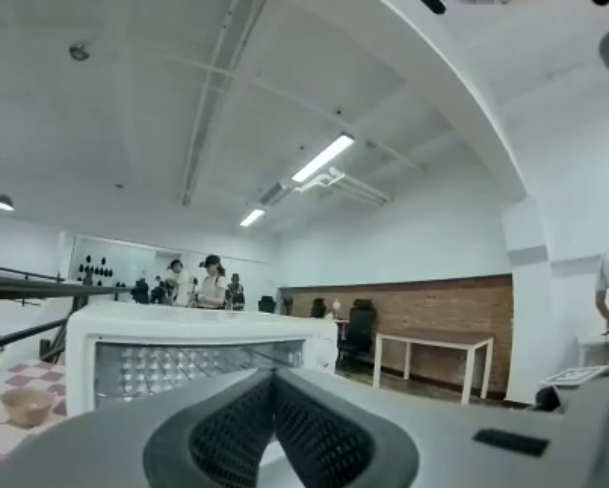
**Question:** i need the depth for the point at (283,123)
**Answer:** 3.09 m.

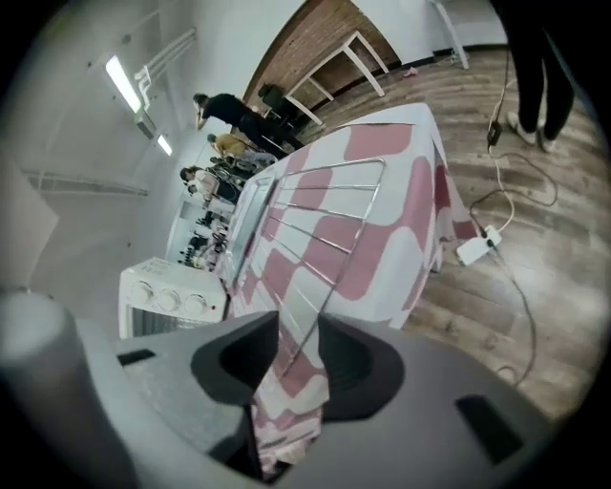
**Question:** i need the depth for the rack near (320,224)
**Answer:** 0.16 m.

